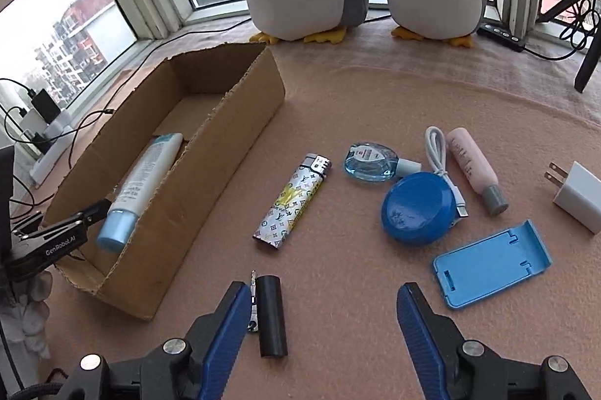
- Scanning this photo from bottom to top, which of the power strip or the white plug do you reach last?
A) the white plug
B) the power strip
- B) the power strip
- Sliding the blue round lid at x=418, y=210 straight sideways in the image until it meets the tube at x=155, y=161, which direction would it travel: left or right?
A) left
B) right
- A) left
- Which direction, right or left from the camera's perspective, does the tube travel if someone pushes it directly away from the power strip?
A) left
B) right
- A) left
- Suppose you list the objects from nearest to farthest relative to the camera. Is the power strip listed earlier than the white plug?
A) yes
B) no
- B) no
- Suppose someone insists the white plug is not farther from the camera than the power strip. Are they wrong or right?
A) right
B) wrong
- A) right
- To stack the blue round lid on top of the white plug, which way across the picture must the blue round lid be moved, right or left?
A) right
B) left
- A) right
